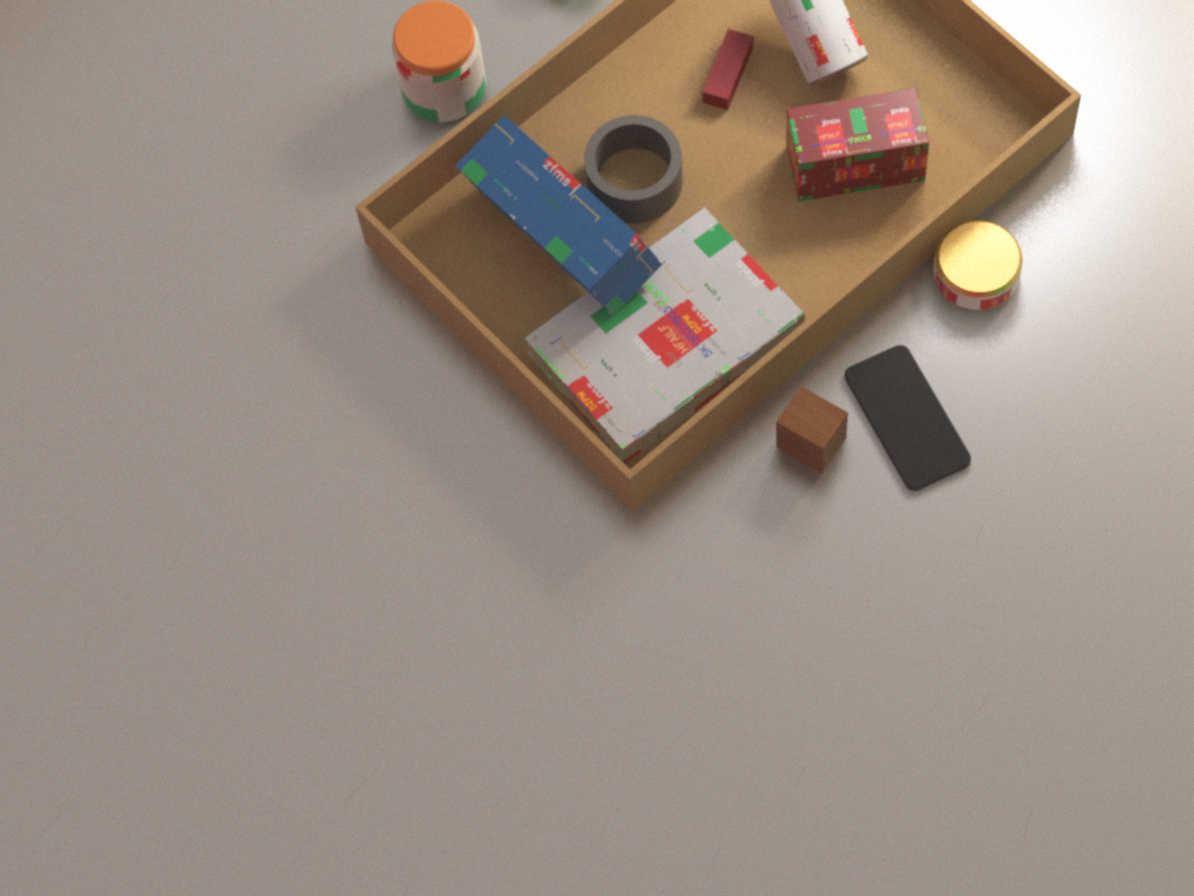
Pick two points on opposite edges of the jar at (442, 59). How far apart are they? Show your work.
Physical size ≈ 8.6 cm
Edges: (396, 69), (481, 52)
Size in pixels = √((481 − 396)² + (69 − 52)²) = 87 px
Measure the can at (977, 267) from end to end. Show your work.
Physical size ≈ 8.9 cm
Edges: (971, 309), (984, 221)
Size in pixels = √((984 − 971)² + (309 − 221)²) = 89 px
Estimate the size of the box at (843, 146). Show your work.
Physical size ≈ 13.6 cm
Edges: (788, 156), (926, 133)
Size in pixels = √((926 − 788)² + (156 − 133)²) = 140 px
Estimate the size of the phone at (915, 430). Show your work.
Physical size ≈ 14.2 cm
Edges: (873, 356), (942, 478)
Size in pixels = √((942 − 873)² + (478 − 356)²) = 140 px
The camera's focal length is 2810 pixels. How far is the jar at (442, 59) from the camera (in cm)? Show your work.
Distance from the camera = focal length × physical size ÷ size in pixels = 2810 × 8.6 ÷ 87 = 277.8 cm
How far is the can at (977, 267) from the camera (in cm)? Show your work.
Distance from the camera = focal length × physical size ÷ size in pixels = 2810 × 8.9 ÷ 89 = 281.0 cm
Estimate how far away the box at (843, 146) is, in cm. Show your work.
Distance from the camera = focal length × physical size ÷ size in pixels = 2810 × 13.6 ÷ 140 = 273.0 cm
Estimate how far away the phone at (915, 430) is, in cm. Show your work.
Distance from the camera = focal length × physical size ÷ size in pixels = 2810 × 14.2 ÷ 140 = 285.0 cm
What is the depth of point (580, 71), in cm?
286.7
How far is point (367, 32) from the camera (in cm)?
291.7
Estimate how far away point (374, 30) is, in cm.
291.7
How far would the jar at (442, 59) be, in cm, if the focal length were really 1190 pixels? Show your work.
Distance from the camera = focal length × physical size ÷ size in pixels = 1190 × 8.6 ÷ 87 = 117.6 cm
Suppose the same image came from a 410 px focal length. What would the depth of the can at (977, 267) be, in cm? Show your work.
Distance from the camera = focal length × physical size ÷ size in pixels = 410 × 8.9 ÷ 89 = 41.0 cm
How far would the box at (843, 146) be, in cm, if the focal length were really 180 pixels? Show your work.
Distance from the camera = focal length × physical size ÷ size in pixels = 180 × 13.6 ÷ 140 = 17.5 cm
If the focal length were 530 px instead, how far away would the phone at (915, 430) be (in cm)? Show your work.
Distance from the camera = focal length × physical size ÷ size in pixels = 530 × 14.2 ÷ 140 = 53.8 cm
